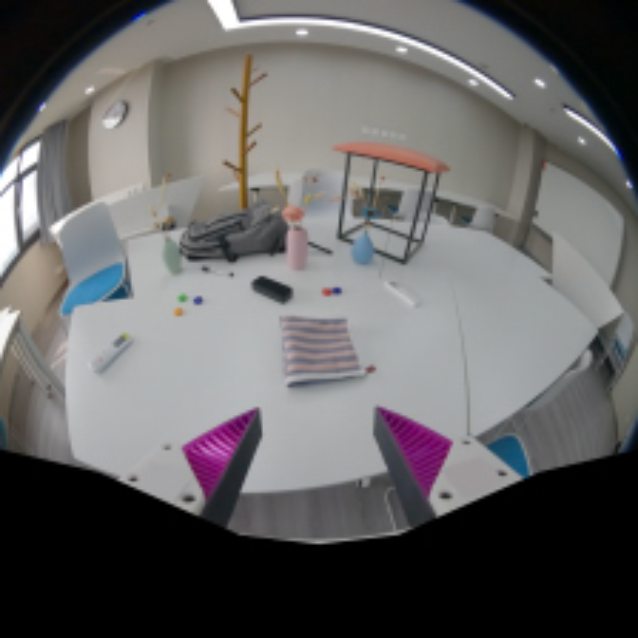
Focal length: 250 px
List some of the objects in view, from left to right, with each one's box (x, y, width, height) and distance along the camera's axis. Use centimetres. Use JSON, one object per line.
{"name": "green vase", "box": [162, 236, 20, 37], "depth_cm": 78.5}
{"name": "gray backpack", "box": [179, 202, 109, 60], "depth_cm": 89.8}
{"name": "striped cloth pouch", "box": [279, 316, 88, 71], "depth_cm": 58.8}
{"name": "pink vase", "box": [288, 228, 20, 43], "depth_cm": 81.3}
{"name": "blue teardrop vase", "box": [350, 231, 23, 34], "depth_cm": 90.9}
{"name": "white remote control", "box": [385, 282, 34, 26], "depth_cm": 81.9}
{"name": "white chair", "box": [396, 188, 54, 37], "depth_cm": 230.0}
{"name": "white chair", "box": [467, 205, 29, 29], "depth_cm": 265.6}

